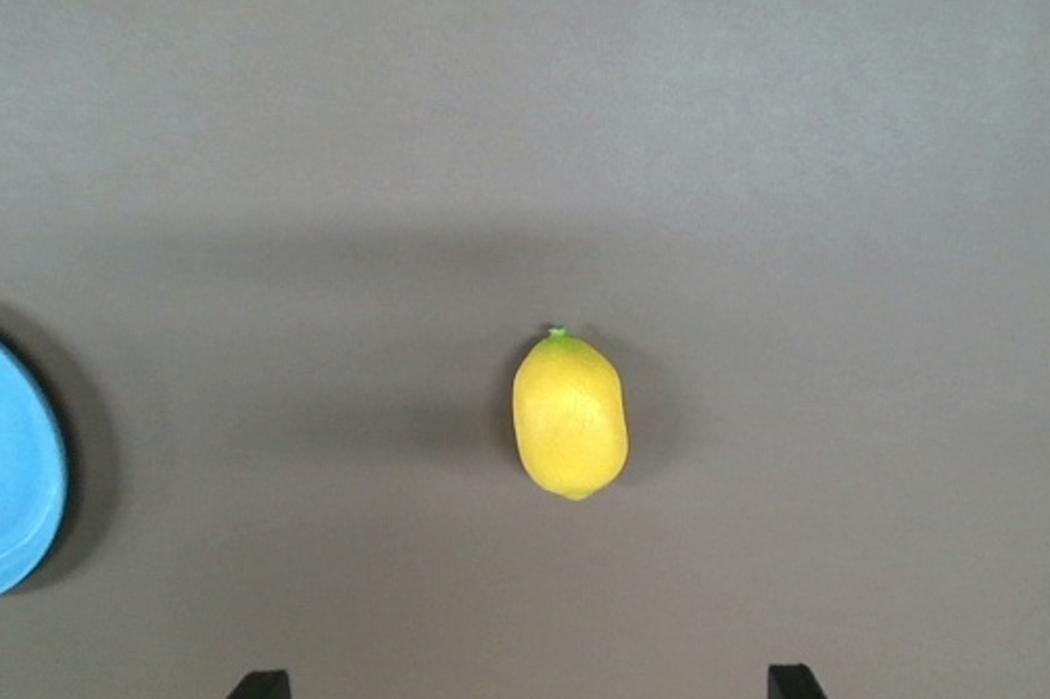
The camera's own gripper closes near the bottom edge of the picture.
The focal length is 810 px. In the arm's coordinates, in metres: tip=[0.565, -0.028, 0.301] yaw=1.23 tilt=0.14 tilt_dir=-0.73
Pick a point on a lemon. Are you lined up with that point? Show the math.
Lemon: pixel (568, 389)
Spot straight below the gripper: (585, 382)
Error right in the picture ≈ -0.008 m
Error up in the picture ≈ -0.003 m
Picture right, in the arm's axes = (cos(yaw), sin(yaw)) = (cos(1.23), sin(1.23)) = (0.334, 0.942)
Picture up, in the arm's axes = (-sin(yaw), cos(yaw)) = (-0.942, 0.334)
Move = error right × picture right + error up × picture up = -0.008 × (0.334, 0.942) + (-0.003) × (-0.942, 0.334) = (0.000, -0.009) m
Goal = tip + move = (0.565, -0.028) + (0.000, -0.009) = (0.565, -0.037) m
Length of the move = √(0.000² + (-0.009)²) = 0.009 m
Lined up (within 0.02 m)? 0.009 < 0.02, so yes
